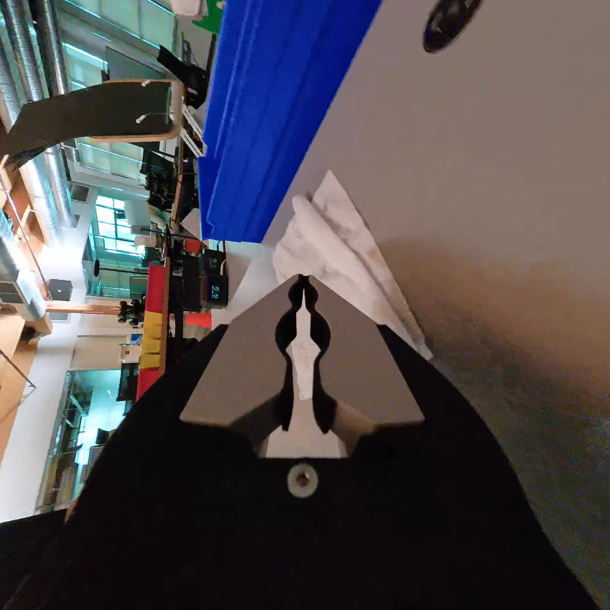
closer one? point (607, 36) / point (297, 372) point (607, 36)
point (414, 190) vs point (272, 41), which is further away point (272, 41)
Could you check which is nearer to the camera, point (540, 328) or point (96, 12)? point (540, 328)
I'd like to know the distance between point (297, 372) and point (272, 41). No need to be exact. about 11 in
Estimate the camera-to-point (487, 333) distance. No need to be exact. about 4 in
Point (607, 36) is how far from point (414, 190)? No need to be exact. about 3 in
